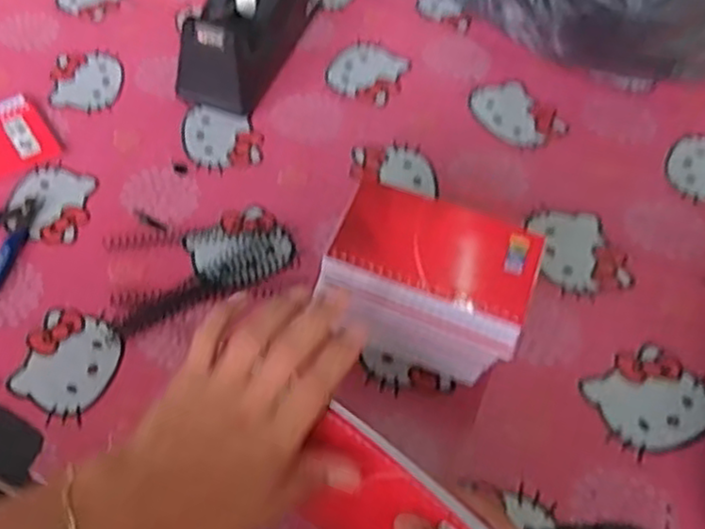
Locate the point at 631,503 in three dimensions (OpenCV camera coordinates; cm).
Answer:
(17.7, 15.5, 50.2)

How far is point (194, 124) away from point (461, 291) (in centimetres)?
31.8

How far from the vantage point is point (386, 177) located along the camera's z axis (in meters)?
0.642

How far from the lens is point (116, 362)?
505mm

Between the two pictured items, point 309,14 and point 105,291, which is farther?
point 309,14

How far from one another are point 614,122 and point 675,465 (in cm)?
33.2

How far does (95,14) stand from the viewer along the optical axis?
0.738 m

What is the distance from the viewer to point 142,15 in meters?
0.744

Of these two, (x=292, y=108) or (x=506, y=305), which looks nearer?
(x=506, y=305)

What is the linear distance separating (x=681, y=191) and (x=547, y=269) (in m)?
0.160

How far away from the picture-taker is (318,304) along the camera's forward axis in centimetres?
39.3

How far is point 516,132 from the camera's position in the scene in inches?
27.24

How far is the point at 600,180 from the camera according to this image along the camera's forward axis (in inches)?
26.12

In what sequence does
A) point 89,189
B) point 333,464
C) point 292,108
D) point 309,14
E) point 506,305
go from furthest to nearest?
point 309,14
point 292,108
point 89,189
point 506,305
point 333,464

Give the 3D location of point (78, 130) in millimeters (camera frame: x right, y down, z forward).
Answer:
(-259, -126, 635)

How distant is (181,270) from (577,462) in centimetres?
31.5

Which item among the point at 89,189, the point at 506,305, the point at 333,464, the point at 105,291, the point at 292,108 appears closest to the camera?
the point at 333,464

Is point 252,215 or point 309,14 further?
point 309,14

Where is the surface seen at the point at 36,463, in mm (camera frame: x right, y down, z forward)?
(-212, 133, 450)

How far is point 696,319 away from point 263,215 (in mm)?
344

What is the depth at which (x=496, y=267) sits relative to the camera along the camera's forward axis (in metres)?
0.488

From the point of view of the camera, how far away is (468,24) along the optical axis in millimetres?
787

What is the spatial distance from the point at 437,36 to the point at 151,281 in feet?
1.380
